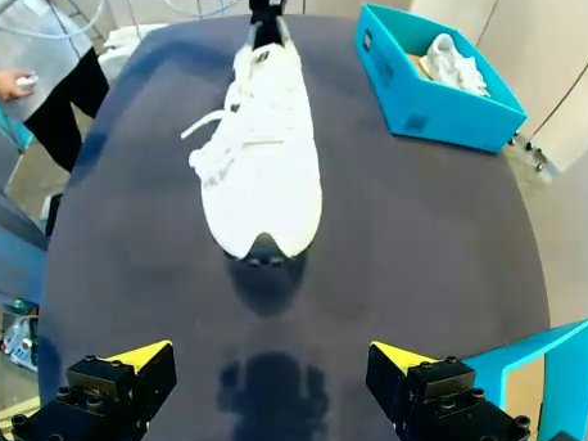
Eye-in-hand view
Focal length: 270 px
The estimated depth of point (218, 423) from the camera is ten inches.
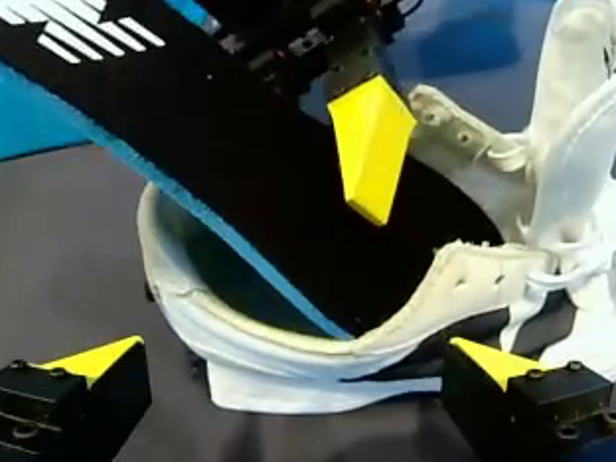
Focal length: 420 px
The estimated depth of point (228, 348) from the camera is six inches.
